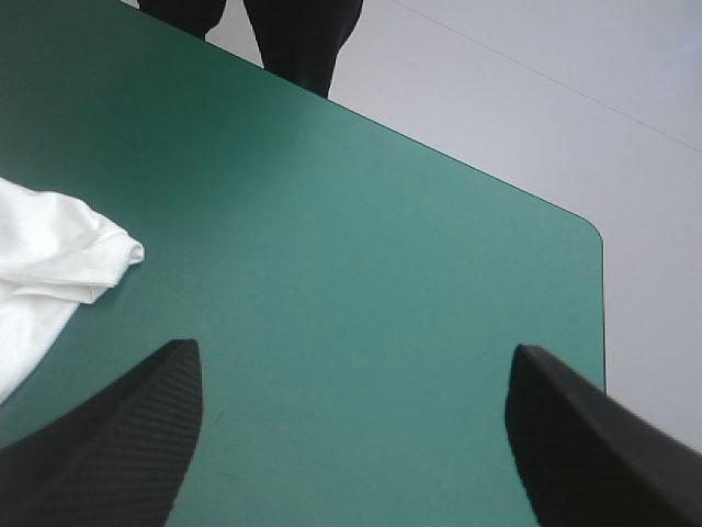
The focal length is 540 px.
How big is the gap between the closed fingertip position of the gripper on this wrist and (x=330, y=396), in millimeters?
373

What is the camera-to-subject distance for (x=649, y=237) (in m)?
1.68

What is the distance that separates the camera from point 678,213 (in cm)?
179.8

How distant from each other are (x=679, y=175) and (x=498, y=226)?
162.7 cm

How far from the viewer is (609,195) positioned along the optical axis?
174.8 cm

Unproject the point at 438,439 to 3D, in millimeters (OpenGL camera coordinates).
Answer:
(80, -182, -491)

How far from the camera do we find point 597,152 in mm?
1876

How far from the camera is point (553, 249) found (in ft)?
2.19

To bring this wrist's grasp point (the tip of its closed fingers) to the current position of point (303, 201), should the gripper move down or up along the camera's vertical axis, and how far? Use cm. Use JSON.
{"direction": "up", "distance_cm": 7.2}

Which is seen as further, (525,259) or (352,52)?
(352,52)

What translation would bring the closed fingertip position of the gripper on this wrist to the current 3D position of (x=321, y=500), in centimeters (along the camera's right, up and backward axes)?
(-2.3, -17.6, -31.1)

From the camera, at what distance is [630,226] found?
1684mm

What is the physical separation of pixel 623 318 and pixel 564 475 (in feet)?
5.02

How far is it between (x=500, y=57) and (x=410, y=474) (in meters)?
2.01

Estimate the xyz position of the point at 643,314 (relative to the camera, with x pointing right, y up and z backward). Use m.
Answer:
(0.793, -0.206, -1.479)

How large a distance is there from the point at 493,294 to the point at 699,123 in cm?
211.3

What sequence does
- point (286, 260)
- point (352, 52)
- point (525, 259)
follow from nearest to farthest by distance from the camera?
1. point (286, 260)
2. point (525, 259)
3. point (352, 52)

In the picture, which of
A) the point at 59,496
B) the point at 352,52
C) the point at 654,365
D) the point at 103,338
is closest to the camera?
the point at 59,496

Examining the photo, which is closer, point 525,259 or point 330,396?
point 330,396

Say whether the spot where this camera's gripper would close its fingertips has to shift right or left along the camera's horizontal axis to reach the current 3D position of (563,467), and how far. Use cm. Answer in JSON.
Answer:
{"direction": "right", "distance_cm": 3.6}

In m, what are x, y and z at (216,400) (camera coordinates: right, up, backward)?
(-0.109, -0.133, -0.447)

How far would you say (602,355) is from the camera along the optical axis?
607 mm

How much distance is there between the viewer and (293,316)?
50.8 cm

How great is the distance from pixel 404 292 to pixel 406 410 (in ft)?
0.40

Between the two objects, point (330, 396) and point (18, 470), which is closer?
point (18, 470)

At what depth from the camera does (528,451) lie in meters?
0.11

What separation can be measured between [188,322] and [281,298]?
0.287ft
